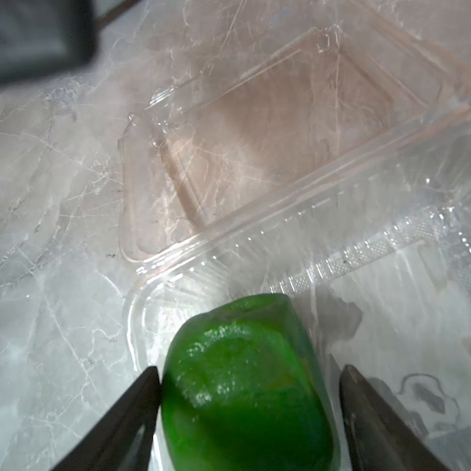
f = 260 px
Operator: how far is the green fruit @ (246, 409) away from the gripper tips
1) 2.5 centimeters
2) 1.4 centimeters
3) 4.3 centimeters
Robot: 2
